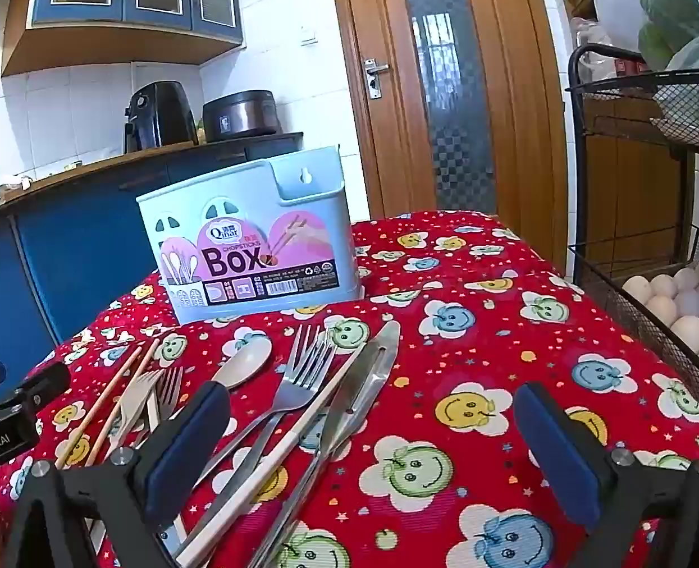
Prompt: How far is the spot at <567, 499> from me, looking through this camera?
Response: 6.3 centimetres.

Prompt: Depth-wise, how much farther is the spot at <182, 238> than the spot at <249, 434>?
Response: 10.4 centimetres.

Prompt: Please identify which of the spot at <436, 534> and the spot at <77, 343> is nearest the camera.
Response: The spot at <436, 534>.

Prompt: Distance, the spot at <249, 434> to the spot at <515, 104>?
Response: 141.7 centimetres.

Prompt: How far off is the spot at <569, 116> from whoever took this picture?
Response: 104.2 centimetres.

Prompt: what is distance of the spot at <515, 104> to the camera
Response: 111.3 centimetres.

